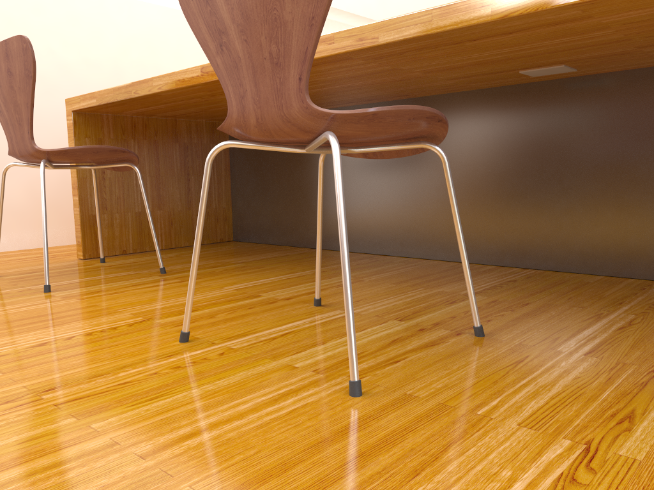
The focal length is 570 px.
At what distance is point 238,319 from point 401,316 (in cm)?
34

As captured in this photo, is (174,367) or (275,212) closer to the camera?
(174,367)

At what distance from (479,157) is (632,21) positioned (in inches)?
31.9

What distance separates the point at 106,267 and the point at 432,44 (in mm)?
1373

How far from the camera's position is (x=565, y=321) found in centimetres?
112

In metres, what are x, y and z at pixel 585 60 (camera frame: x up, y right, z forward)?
(0.44, 0.62, 1.35)

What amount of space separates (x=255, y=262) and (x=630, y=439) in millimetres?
1506

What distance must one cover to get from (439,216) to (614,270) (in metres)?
0.57

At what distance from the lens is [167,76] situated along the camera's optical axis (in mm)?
1661

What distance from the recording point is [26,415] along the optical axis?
28.7 inches

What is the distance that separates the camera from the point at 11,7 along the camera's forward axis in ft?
8.03

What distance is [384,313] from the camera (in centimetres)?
122

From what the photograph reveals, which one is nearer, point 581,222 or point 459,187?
point 581,222

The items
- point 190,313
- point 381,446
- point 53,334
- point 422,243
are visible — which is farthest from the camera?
point 422,243

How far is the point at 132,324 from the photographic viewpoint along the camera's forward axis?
1179 millimetres

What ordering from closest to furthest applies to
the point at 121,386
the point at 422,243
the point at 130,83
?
the point at 121,386 → the point at 130,83 → the point at 422,243

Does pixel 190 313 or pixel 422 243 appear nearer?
pixel 190 313

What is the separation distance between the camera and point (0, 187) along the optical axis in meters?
1.77

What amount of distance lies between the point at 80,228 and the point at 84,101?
1.56ft

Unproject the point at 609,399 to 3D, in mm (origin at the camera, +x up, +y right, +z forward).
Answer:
(-201, 369, 739)

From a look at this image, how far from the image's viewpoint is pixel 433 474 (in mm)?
564

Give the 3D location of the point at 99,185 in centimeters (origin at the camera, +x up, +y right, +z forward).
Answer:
(23, -88, 219)

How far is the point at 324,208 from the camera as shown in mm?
2278
